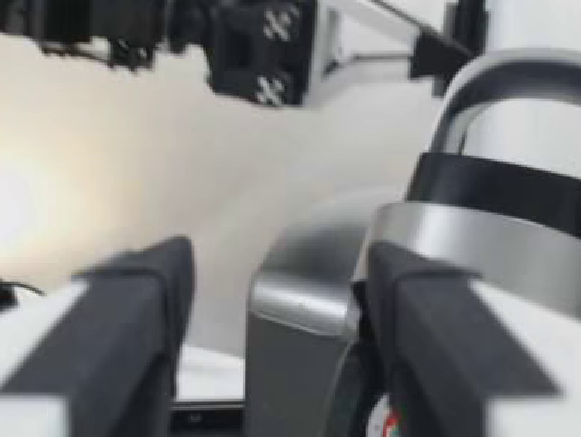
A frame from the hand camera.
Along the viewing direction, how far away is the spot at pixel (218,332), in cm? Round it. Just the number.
106
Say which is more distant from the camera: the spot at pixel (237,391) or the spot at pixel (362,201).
spot at pixel (237,391)
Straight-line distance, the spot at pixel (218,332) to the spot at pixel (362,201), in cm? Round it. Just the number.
56
